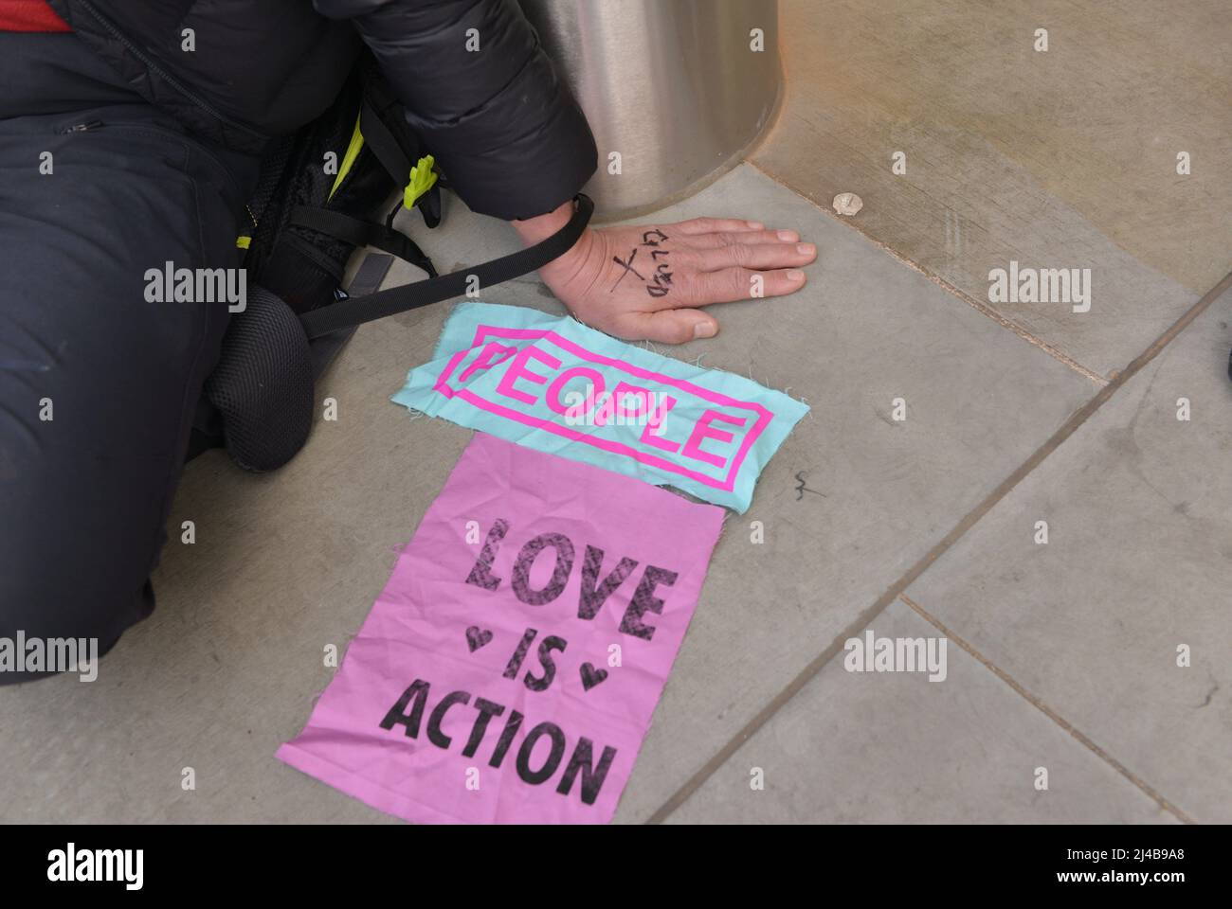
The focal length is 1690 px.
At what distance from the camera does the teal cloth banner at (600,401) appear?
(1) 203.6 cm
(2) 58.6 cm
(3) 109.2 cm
3
